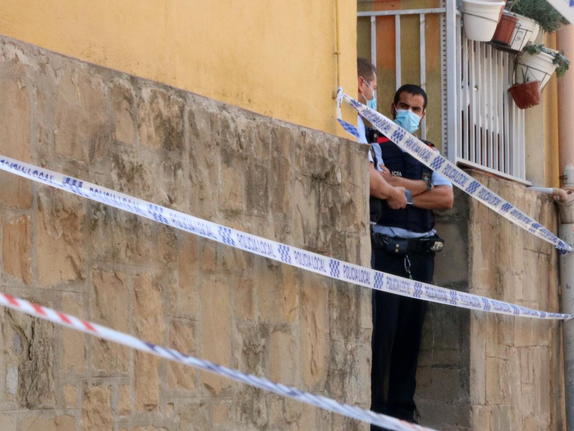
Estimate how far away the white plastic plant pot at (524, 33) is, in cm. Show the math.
Opposite edges: (526, 16), (518, 52)
True size: about 23.9 cm
Apparent size = sqrt((526 - 518)^2 + (52 - 16)^2) = 37 px
Focal length: about 2400 px
Distance = focal length * true size / apparent size = 2400 * 23.9 / 37 = 1550.3 cm
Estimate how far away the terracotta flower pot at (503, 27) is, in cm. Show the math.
Opposite edges: (510, 14), (499, 46)
True size: about 22.2 cm
Apparent size = sqrt((510 - 499)^2 + (46 - 14)^2) = 34 px
Distance = focal length * true size / apparent size = 2400 * 22.2 / 34 = 1567.1 cm
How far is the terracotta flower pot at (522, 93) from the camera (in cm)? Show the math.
Opposite edges: (507, 91), (540, 91)
True size: about 22.0 cm
Apparent size = 540 - 507 = 33 px
Distance = focal length * true size / apparent size = 2400 * 22.0 / 33 = 1600.0 cm
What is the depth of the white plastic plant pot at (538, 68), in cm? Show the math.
Opposite edges: (516, 70), (555, 70)
True size: about 27.1 cm
Apparent size = 555 - 516 = 39 px
Distance = focal length * true size / apparent size = 2400 * 27.1 / 39 = 1667.7 cm
